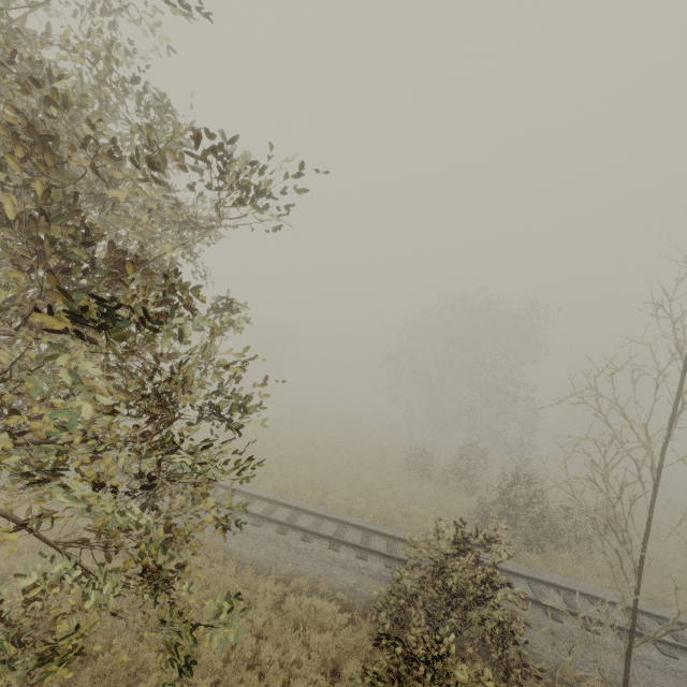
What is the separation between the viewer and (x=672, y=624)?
6.86 metres

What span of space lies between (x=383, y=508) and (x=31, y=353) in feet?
54.0

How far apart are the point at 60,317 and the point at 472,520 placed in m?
19.2

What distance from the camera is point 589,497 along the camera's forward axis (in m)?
28.1

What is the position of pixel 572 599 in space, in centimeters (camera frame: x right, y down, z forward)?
(794, 887, 1191)

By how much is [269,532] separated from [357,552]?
10.4ft

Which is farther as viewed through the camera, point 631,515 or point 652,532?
point 652,532

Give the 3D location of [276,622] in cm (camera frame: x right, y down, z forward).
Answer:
(-166, 687, 848)

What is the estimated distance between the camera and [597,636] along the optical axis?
1027 centimetres

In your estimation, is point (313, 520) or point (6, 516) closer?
point (6, 516)

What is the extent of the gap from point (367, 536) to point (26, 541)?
10.7 m

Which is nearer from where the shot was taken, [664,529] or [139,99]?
[139,99]

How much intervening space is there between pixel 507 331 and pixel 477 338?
9.66 feet

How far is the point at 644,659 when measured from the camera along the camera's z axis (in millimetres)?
9766

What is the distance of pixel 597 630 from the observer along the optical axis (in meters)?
10.4

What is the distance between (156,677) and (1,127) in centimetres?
897

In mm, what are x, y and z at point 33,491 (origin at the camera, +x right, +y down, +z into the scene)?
(-2316, 1104, 2568)

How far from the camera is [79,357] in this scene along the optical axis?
2285mm

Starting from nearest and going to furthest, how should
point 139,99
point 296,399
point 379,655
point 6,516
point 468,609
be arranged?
point 6,516 → point 139,99 → point 379,655 → point 468,609 → point 296,399

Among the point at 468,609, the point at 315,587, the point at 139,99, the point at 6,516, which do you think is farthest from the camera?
the point at 315,587
